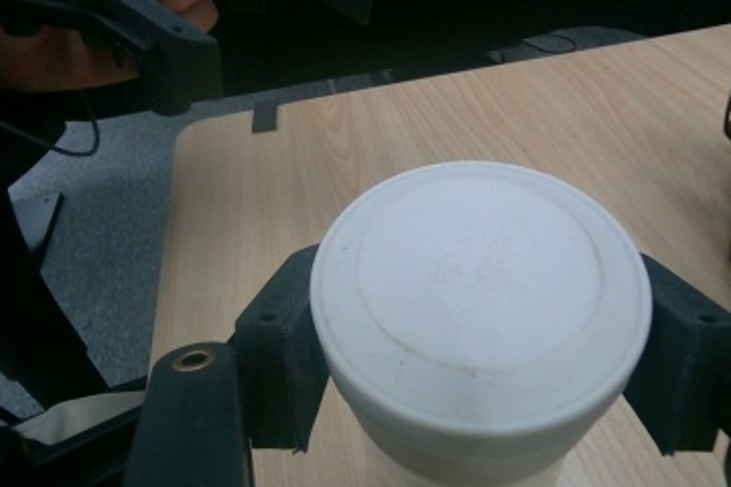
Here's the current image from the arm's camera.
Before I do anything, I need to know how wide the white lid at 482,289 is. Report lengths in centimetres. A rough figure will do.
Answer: Approx. 6 centimetres
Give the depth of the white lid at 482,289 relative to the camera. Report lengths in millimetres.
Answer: Approx. 74 millimetres
